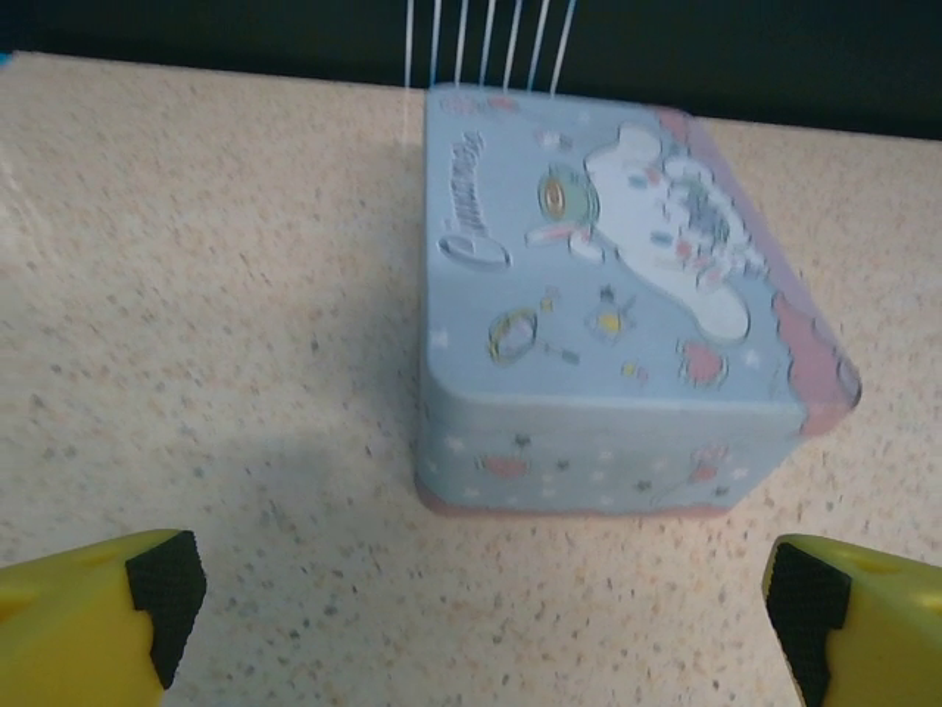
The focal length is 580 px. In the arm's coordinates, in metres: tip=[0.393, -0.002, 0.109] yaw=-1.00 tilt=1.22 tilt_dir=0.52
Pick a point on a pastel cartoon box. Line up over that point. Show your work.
Pastel cartoon box: pixel (629, 354)
Where the gripper would land: (430, 699)
Error right in the picture ≈ 0.046 m
Error up in the picture ≈ 0.074 m
Picture right, in the arm's axes = (cos(yaw), sin(yaw)) = (cos(-1.00), sin(-1.00)) = (0.540, -0.841)
Picture up, in the arm's axes = (-sin(yaw), cos(yaw)) = (0.841, 0.540)
Move = error right · picture right + error up · picture up = 0.046 · (0.540, -0.841) + 0.074 · (0.841, 0.540) = (0.087, 0.001) m
Goal = tip + move = (0.393, -0.002) + (0.087, 0.001) = (0.480, -0.001) m
Length of the move = √(0.087² + 0.001²) = 0.087 m
Lined up to begin with (within 0.02 m)? 0.087 ≥ 0.02, so no
